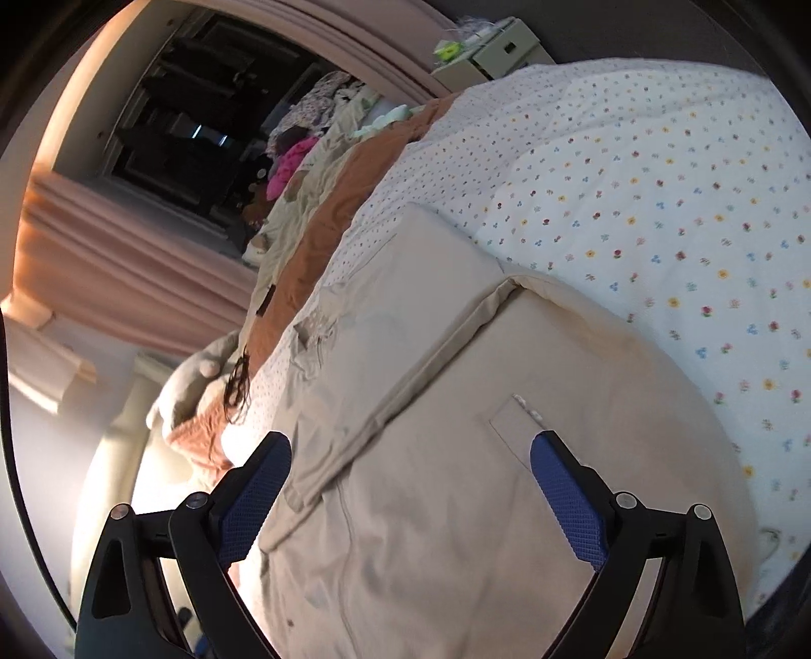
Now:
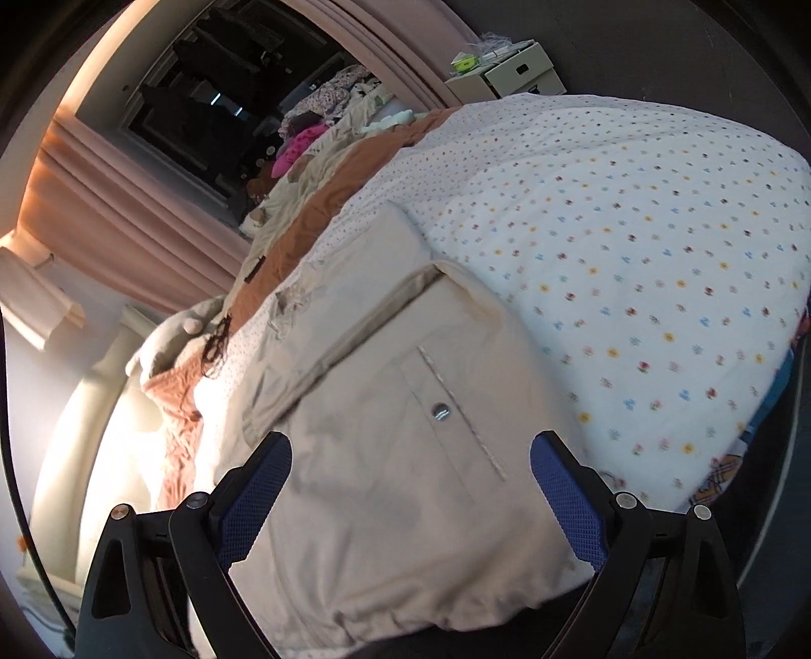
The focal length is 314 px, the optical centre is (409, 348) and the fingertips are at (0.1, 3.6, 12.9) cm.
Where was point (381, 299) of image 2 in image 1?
[445, 330]
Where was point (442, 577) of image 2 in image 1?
out of view
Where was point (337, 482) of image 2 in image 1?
[431, 582]
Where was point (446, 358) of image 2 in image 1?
[562, 412]
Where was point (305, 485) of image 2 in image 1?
[385, 582]
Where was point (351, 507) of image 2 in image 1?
[457, 614]
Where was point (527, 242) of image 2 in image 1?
[630, 238]
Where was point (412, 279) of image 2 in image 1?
[483, 299]
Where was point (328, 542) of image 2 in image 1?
[432, 655]
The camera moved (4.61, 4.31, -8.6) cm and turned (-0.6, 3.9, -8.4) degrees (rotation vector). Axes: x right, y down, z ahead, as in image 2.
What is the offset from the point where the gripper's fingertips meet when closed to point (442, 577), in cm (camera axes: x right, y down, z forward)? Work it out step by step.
In image 1: out of view, so can't triangulate
Depth by eye ≈ 15.9 cm
Right of the camera ≈ 2.1 cm
Down from the camera ≈ 14.4 cm
From the fingertips = (right, down, depth) − fingertips = (2.1, 14.4, 15.9) − (0.1, 3.6, 12.9) = (2.0, 10.8, 3.0) cm
Would the fingertips close on that exact spot? no
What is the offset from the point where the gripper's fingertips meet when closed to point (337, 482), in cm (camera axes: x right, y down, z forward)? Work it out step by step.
In image 1: (431, 582)
Lens distortion: too large to triangulate
Depth by eye ≈ 26.7 cm
Right of the camera ≈ -6.7 cm
Down from the camera ≈ 12.4 cm
From the fingertips = (right, down, depth) − fingertips = (-6.7, 12.4, 26.7) − (0.1, 3.6, 12.9) = (-6.8, 8.8, 13.8) cm
Would the fingertips close on that exact spot? no
